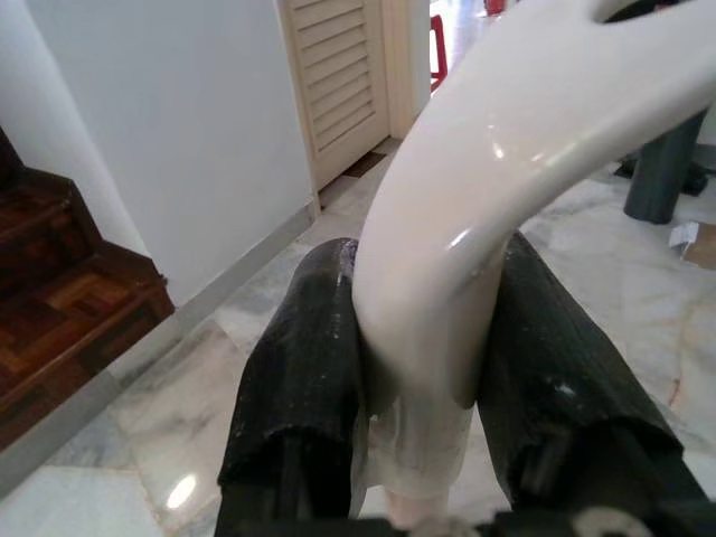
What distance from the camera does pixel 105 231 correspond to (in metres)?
1.081

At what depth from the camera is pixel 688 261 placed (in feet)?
3.877

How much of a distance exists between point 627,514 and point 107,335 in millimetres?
1094

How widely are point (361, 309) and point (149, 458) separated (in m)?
1.016

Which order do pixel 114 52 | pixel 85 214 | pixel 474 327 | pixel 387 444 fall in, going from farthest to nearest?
1. pixel 85 214
2. pixel 114 52
3. pixel 387 444
4. pixel 474 327

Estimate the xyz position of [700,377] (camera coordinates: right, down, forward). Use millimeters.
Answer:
(691, 237, 916)

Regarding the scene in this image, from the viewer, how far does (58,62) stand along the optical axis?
80.9cm

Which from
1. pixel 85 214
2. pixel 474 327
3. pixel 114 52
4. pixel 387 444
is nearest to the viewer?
pixel 474 327

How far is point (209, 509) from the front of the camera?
815 mm

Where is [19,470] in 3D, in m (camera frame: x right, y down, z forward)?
(-0.669, 0.414, 0.893)

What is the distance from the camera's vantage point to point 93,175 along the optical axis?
0.946 metres

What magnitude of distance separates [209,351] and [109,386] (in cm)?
22.6

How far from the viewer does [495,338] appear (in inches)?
2.58

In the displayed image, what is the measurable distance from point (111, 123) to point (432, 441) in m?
1.003

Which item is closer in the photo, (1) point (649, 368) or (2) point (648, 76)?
(2) point (648, 76)

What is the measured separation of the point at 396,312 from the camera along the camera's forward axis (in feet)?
0.197

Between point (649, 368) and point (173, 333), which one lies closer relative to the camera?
point (649, 368)

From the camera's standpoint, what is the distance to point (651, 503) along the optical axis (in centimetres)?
7.0

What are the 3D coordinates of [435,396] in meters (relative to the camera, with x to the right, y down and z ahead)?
(0.012, 0.021, 0.070)

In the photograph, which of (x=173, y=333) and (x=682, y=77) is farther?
(x=173, y=333)

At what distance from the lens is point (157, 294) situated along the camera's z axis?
1073 mm

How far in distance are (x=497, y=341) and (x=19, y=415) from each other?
1.086 meters
